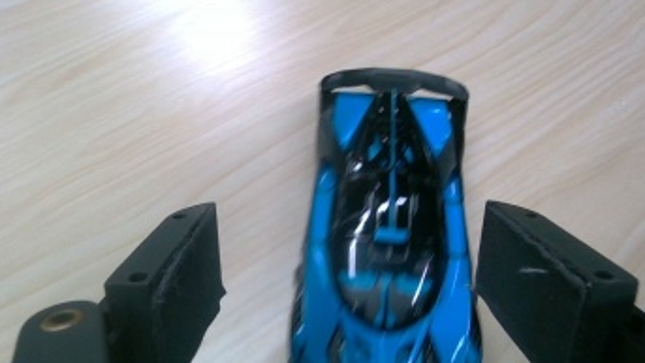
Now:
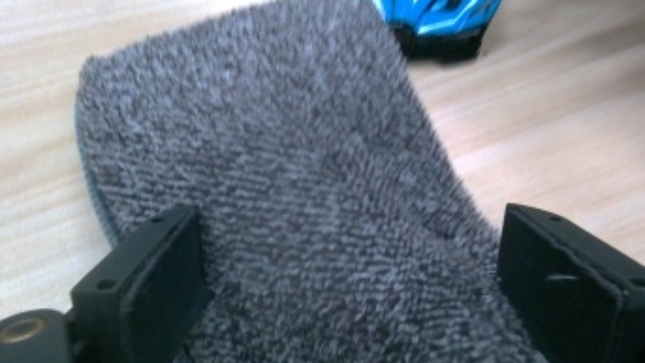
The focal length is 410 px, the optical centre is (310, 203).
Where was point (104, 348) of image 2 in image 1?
on the gripper
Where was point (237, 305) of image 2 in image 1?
out of view
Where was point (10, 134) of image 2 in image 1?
out of view
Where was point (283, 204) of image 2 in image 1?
out of view
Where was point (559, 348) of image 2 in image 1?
on the gripper
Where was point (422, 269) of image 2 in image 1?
out of view
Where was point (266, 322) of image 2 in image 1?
out of view
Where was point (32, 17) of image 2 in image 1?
out of view
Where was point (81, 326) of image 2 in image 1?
on the gripper
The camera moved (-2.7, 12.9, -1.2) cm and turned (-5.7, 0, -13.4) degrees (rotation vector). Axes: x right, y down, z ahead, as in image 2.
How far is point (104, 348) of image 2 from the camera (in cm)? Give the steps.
Match in image 1: it moves with the camera, so can't triangulate
Depth ≈ 6.1 cm
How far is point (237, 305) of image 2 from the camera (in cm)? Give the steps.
Match in image 1: out of view, so can't triangulate
Depth ≈ 9.2 cm
